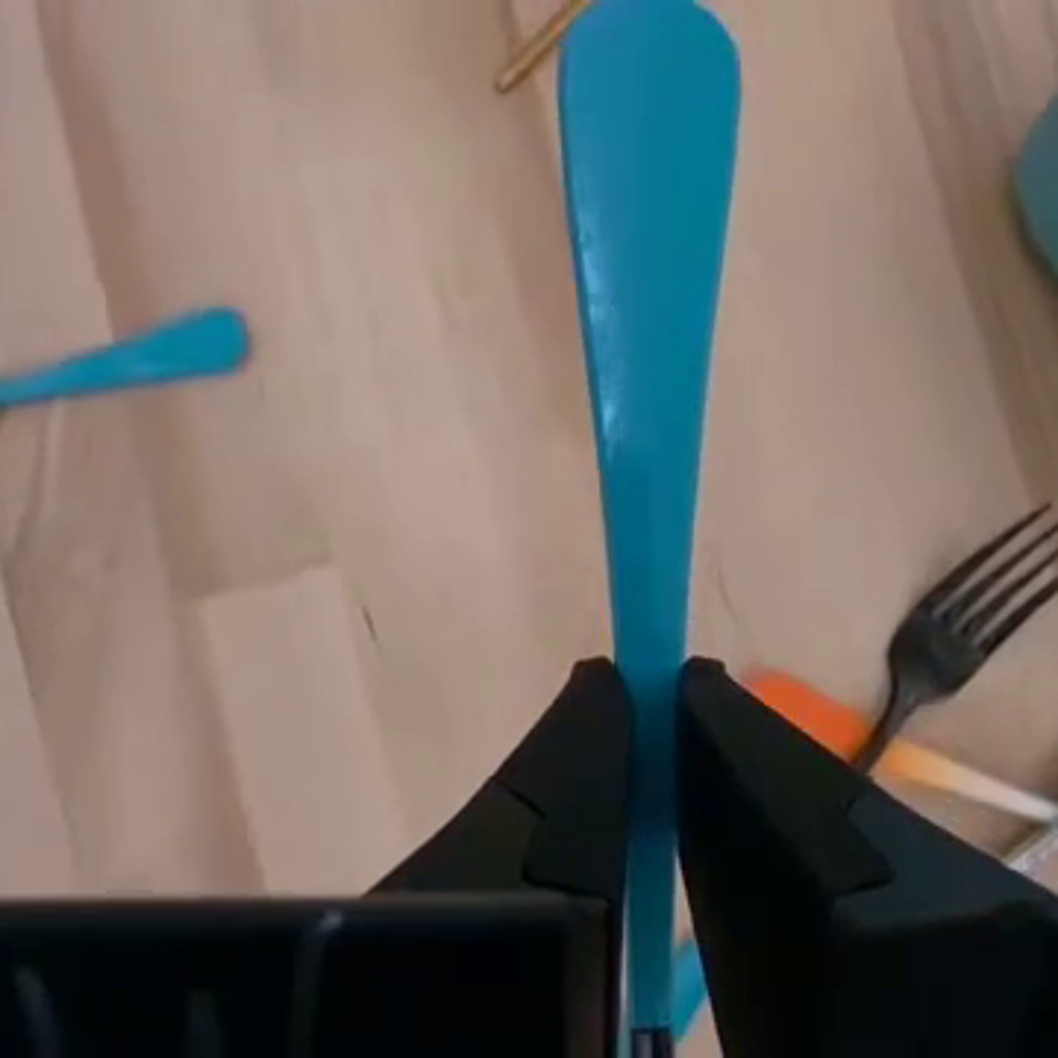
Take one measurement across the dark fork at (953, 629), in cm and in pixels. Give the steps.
Physical size ≈ 2.4 cm
Edges: (924, 599), (983, 660)
Size in pixels = √((983 − 924)² + (660 − 599)²) = 85 px
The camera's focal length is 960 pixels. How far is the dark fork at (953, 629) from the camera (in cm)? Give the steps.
Depth = focal length × physical size ÷ size in pixels = 960 × 2.4 ÷ 85 = 27.1 cm
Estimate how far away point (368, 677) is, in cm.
27.1
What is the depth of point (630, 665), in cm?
10.2
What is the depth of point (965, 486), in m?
0.285
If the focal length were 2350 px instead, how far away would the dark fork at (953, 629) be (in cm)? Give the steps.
Depth = focal length × physical size ÷ size in pixels = 2350 × 2.4 ÷ 85 = 66.4 cm
